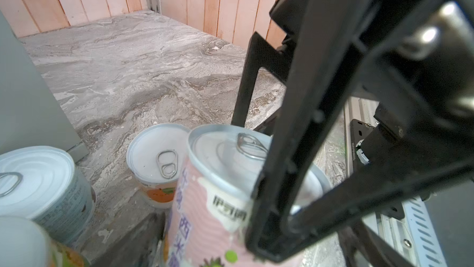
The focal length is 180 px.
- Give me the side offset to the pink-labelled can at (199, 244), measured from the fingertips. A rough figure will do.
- Left: 18 millimeters.
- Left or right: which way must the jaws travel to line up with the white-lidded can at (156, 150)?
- Left.
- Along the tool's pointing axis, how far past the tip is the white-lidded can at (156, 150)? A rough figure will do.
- Approx. 103 millimeters.
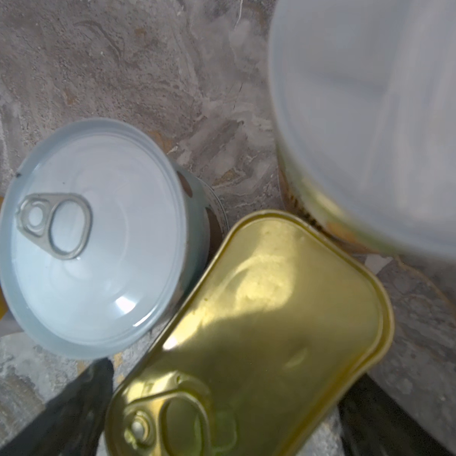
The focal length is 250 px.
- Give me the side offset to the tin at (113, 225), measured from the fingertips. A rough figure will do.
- Left: 34 millimeters.
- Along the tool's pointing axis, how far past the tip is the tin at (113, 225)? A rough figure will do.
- Approx. 14 millimeters.
